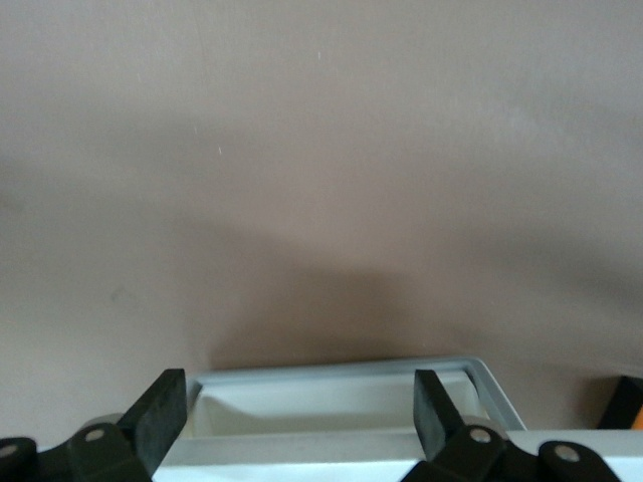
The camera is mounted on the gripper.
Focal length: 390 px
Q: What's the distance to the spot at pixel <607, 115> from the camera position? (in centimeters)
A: 29.8
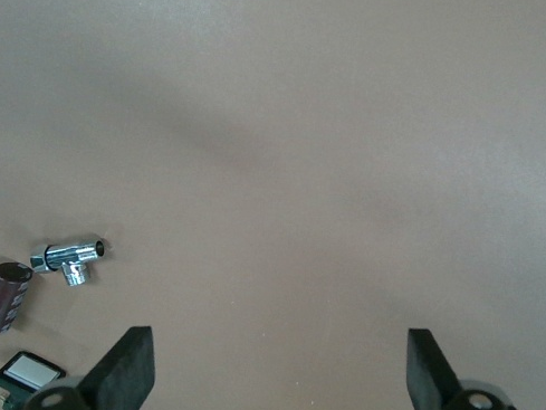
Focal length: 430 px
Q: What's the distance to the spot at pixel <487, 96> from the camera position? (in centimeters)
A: 33.9
